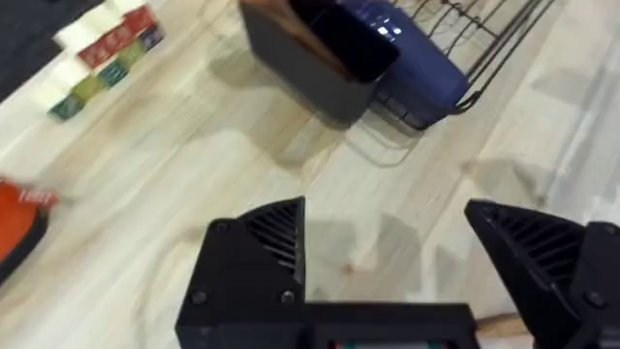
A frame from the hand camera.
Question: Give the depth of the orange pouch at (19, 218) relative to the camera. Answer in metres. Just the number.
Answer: 0.308

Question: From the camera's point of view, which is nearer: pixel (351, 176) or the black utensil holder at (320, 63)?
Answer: black utensil holder at (320, 63)

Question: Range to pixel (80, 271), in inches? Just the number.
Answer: 13.2

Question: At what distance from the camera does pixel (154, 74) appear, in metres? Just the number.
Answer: 0.399

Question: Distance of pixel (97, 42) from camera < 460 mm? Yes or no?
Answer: Yes.

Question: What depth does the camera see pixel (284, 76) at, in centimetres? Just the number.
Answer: 35.0

